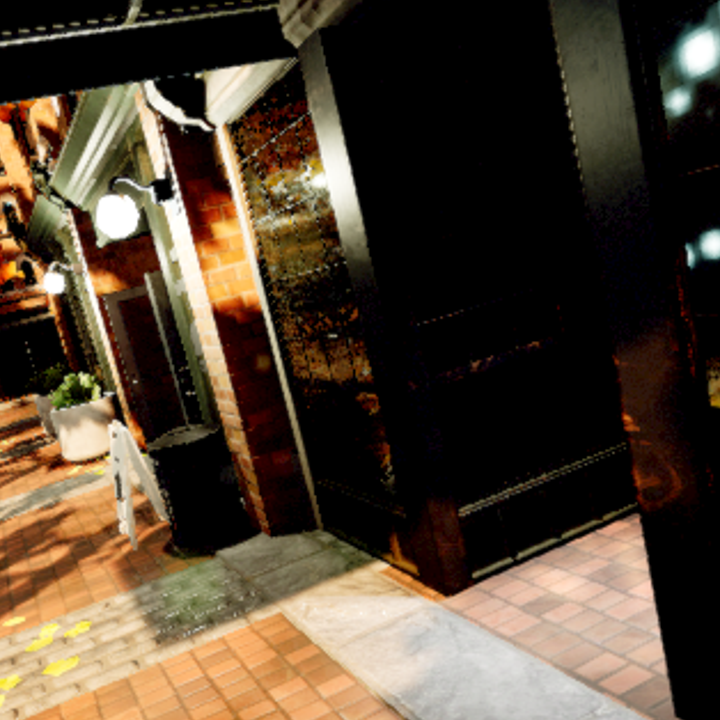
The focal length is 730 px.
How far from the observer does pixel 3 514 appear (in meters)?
8.22

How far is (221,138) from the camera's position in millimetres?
5082

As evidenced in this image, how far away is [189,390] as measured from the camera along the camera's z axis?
24.2 ft

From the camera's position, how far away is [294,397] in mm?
5281

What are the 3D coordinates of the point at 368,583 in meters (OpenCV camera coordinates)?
(0.03, 1.36, 4.41)

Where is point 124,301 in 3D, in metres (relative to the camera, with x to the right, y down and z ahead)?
(-3.18, -0.78, 9.54)

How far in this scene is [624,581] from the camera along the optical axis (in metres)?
3.93

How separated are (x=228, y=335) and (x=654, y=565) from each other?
343 cm

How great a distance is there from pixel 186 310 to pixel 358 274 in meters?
3.02

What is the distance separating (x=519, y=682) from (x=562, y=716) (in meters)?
0.29

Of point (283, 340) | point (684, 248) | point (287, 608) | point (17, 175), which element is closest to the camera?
point (684, 248)

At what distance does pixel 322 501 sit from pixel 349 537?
40 centimetres

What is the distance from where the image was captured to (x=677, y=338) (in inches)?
94.5

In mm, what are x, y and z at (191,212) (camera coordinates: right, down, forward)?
(-1233, -1052, 5219)

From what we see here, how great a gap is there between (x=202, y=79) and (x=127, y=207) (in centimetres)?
99

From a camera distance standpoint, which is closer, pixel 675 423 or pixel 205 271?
pixel 675 423

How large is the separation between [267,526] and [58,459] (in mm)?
7112

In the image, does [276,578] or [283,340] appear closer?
[276,578]

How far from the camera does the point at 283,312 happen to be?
512 centimetres

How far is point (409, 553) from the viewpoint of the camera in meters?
4.44

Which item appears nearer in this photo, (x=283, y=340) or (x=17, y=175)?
(x=283, y=340)

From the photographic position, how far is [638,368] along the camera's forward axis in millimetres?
2552

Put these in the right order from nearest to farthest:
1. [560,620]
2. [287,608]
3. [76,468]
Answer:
[560,620] < [287,608] < [76,468]
